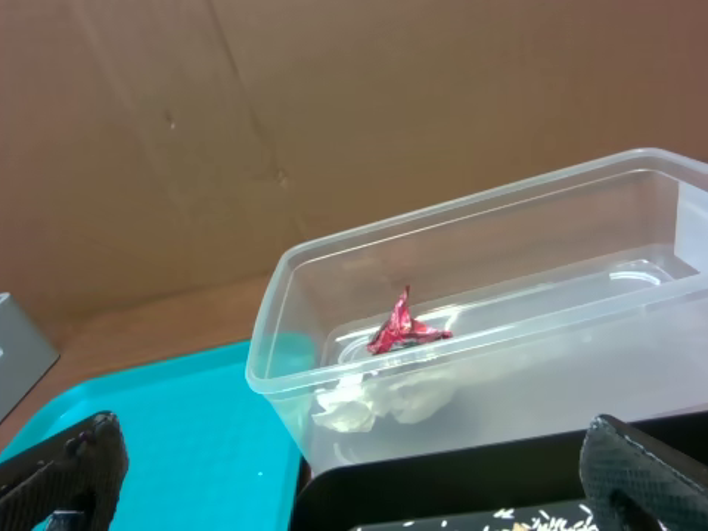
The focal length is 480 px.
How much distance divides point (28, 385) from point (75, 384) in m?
0.07

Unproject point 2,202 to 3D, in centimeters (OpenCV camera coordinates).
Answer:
(-48.2, -8.6, 64.7)

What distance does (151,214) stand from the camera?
0.64m

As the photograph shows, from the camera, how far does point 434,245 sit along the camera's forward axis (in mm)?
417

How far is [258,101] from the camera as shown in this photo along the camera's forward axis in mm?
563

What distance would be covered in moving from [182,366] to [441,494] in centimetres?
31.5

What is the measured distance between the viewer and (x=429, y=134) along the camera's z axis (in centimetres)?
57.0

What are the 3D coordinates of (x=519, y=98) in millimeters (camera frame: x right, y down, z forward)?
(190, -192, 546)

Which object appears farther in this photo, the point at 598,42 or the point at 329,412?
the point at 598,42

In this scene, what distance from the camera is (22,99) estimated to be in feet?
1.90

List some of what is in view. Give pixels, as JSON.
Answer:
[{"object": "foil wrapper", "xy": [403, 328]}, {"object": "clear tub", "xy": [503, 207]}]

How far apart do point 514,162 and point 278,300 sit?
1.207 feet

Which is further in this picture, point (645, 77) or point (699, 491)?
point (645, 77)

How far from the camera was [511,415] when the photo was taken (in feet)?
0.92

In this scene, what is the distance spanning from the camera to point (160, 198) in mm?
628

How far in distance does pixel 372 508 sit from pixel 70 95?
0.58m

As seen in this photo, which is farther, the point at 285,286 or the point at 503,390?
the point at 285,286

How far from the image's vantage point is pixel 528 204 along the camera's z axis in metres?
0.40
